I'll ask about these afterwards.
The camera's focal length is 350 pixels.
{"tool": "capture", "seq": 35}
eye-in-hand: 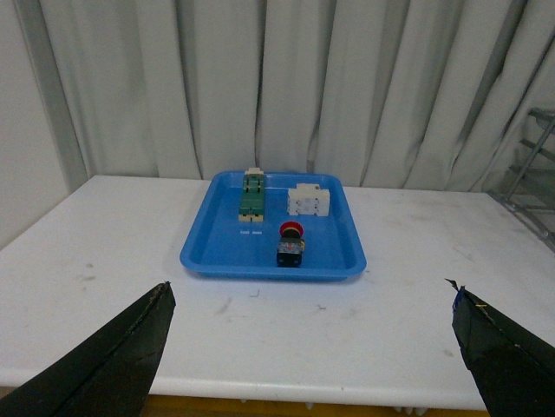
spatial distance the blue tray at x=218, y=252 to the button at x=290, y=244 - 12 centimetres
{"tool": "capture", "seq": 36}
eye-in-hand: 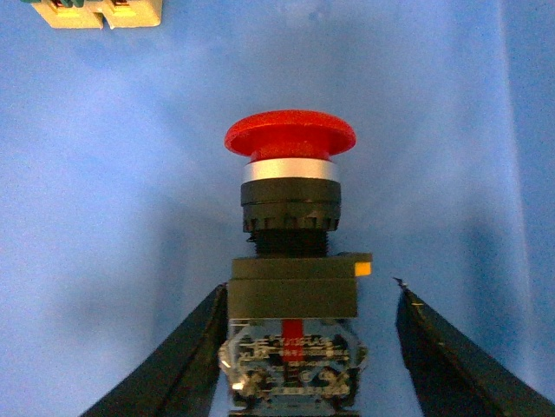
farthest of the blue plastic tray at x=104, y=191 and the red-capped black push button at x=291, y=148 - the blue plastic tray
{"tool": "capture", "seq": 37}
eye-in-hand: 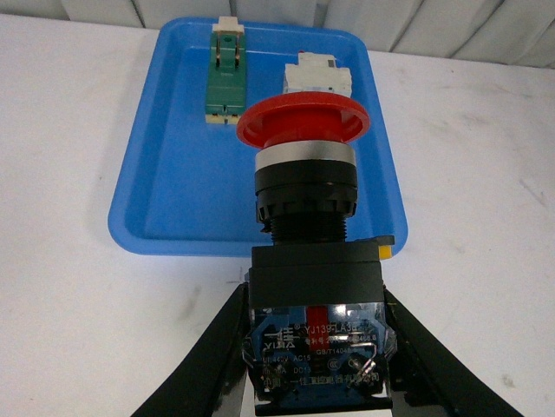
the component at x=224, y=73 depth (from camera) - 39 centimetres
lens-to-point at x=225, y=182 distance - 35 centimetres
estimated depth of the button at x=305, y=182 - 8 centimetres
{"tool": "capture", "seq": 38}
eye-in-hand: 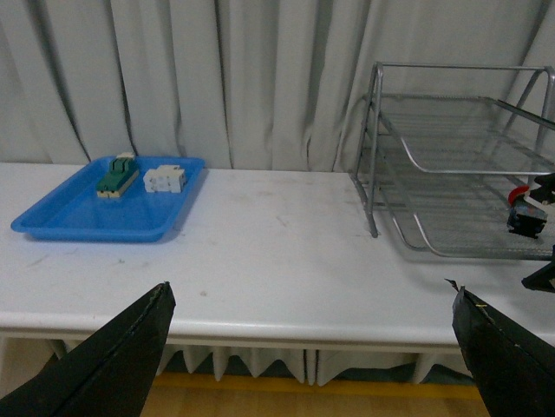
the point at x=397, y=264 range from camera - 52 centimetres
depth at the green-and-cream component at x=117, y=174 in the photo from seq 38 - 74 centimetres
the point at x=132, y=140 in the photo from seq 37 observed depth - 33 centimetres
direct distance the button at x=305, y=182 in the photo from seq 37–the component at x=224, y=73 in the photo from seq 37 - 35 centimetres
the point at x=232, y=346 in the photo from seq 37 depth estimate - 7 centimetres
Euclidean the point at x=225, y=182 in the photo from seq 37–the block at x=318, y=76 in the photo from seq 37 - 16 centimetres
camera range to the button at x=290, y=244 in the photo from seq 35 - 51 centimetres
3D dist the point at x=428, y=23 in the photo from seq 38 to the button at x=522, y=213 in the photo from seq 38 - 38 centimetres
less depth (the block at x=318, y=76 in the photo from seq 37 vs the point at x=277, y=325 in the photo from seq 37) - the point at x=277, y=325 in the photo from seq 37
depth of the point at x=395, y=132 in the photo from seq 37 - 42 centimetres
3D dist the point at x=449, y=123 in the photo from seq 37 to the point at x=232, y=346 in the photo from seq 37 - 45 centimetres
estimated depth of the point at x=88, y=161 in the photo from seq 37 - 35 centimetres
